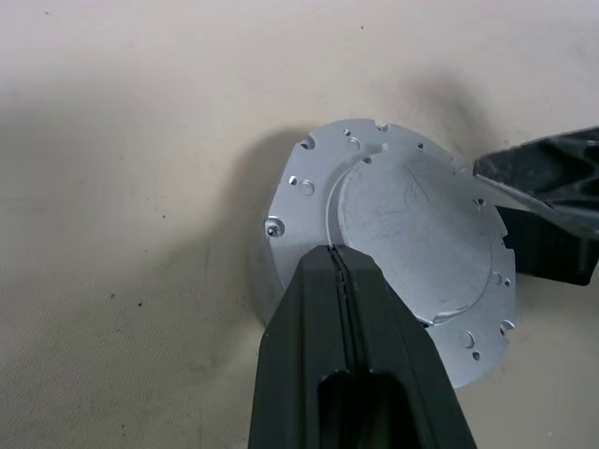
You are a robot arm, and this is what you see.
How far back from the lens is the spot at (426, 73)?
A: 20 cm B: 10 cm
A: 20 cm
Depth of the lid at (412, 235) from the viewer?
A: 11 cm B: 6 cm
A: 11 cm
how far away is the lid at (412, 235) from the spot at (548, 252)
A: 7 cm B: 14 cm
A: 7 cm
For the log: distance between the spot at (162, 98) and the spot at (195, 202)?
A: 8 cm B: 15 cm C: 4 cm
C: 4 cm
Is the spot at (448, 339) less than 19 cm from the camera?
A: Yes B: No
A: Yes
